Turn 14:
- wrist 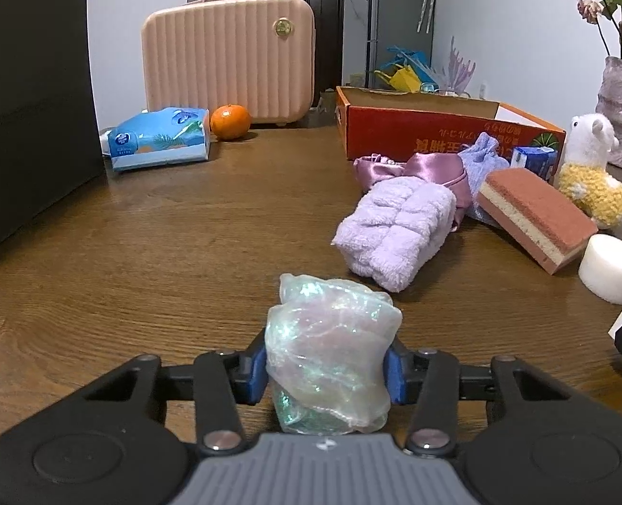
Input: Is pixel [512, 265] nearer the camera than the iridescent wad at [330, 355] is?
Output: no
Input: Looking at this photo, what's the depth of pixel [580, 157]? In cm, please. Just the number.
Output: 30.1
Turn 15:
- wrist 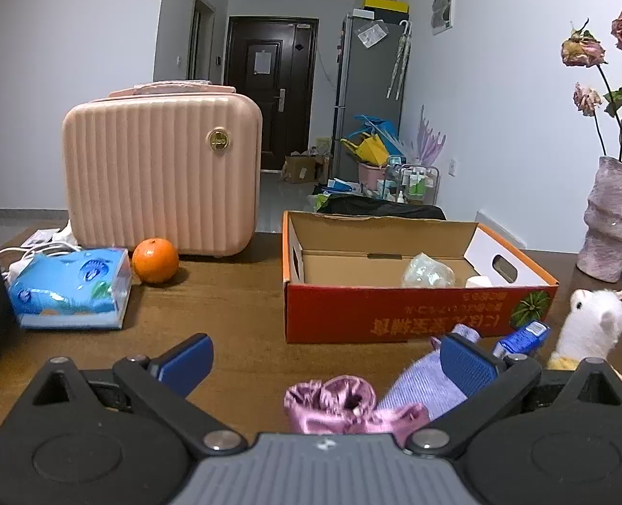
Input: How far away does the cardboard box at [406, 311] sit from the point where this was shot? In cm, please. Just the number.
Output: 34.3
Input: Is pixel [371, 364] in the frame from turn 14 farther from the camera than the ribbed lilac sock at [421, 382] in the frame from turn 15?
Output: no
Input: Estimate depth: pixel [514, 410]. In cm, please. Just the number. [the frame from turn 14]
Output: 6.4
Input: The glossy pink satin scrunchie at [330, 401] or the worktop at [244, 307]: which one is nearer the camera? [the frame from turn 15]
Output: glossy pink satin scrunchie
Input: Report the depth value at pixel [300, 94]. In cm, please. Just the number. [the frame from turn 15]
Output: 438.2
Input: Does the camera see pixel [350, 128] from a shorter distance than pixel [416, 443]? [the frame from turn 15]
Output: no
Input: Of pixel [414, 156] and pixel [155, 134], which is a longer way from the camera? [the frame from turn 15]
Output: pixel [414, 156]
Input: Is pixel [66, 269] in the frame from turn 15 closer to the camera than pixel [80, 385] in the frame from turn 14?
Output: no
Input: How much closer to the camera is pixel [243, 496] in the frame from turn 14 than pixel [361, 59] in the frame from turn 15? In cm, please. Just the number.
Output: 259.7
